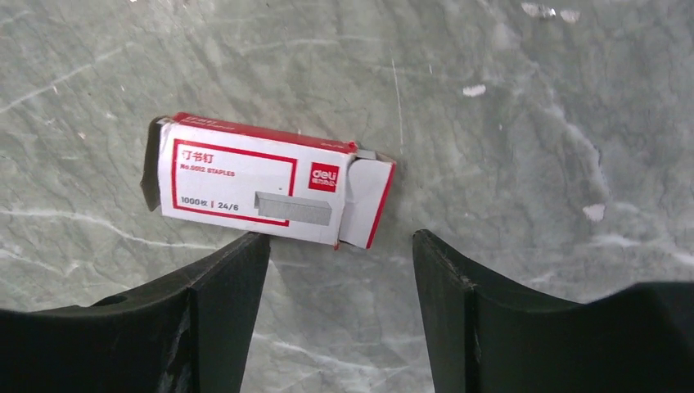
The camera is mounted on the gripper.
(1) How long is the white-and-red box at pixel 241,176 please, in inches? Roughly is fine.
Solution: about 4 inches
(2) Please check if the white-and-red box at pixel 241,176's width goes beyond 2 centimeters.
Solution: yes
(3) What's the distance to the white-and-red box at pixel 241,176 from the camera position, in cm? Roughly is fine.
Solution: about 13 centimeters
